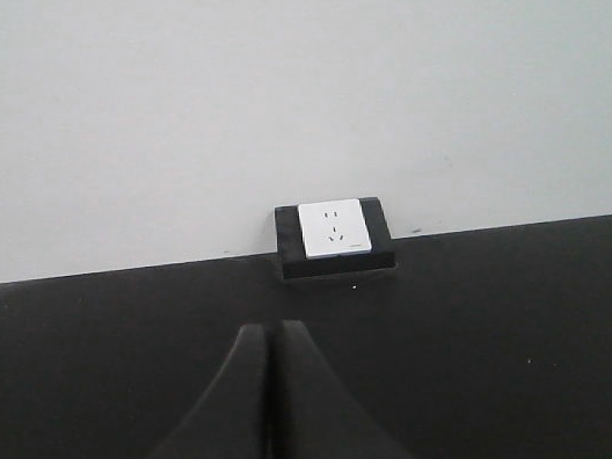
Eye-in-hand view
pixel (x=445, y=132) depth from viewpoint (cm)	79.3
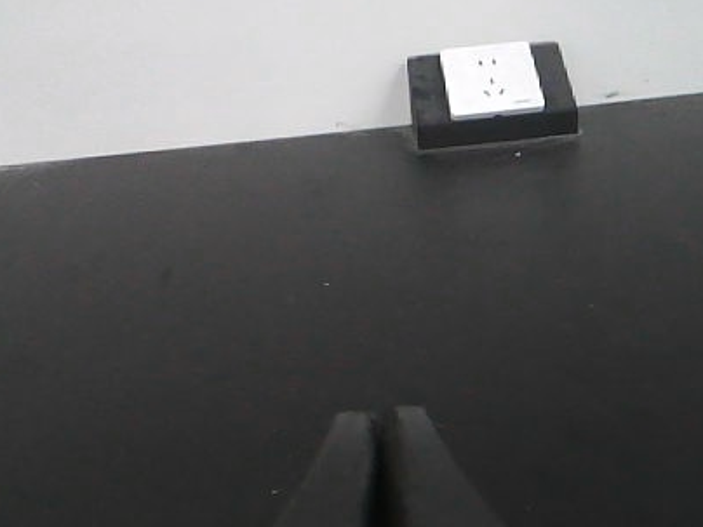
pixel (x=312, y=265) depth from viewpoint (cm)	57.9
